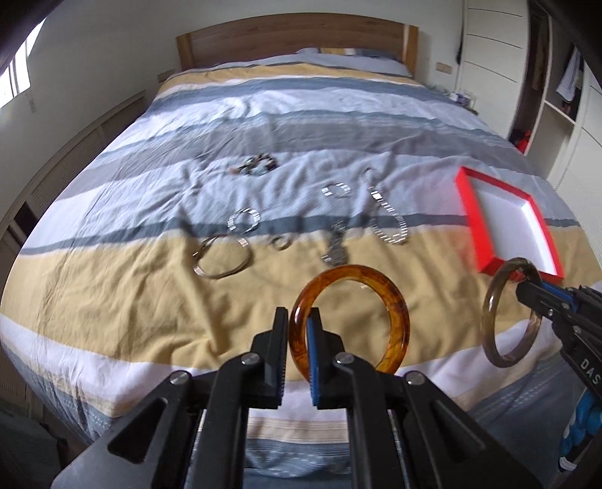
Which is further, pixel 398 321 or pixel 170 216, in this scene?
pixel 170 216

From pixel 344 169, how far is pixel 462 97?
1872mm

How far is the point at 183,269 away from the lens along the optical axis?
0.248 metres

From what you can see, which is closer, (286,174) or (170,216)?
(170,216)

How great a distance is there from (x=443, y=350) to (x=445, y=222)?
0.193 meters

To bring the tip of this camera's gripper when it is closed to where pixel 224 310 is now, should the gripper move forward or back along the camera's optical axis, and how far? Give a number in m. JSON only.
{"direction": "forward", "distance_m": 0.091}

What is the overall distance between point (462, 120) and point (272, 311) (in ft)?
3.097

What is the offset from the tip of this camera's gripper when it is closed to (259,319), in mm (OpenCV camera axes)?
(-37, 29, 85)

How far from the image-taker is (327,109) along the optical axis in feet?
1.901

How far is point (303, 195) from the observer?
0.328 m

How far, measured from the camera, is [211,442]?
3.7 centimetres

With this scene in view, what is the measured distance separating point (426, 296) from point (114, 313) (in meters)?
0.370

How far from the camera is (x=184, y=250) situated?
0.264 m

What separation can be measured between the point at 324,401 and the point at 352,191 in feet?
1.040

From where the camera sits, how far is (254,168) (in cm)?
37.7

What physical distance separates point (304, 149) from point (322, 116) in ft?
0.698

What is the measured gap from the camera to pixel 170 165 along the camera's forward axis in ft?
1.355

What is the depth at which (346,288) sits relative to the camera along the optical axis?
9.13 inches

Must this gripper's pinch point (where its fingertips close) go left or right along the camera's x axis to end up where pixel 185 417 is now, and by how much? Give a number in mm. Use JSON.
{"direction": "left", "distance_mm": 32}

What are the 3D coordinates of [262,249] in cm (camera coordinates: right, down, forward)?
(-4.2, -0.5, 27.6)

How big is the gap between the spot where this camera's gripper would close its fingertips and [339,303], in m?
0.098

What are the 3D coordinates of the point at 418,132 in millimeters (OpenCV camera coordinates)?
(309, -308, 475)

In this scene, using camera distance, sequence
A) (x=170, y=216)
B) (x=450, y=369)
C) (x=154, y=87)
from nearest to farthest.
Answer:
(x=450, y=369) → (x=170, y=216) → (x=154, y=87)

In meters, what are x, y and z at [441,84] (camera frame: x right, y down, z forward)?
(1.273, -1.509, 1.339)

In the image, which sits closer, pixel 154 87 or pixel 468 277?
pixel 468 277

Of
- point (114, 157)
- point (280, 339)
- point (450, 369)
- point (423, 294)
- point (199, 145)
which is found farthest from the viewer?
point (114, 157)

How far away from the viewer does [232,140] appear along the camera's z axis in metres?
0.463
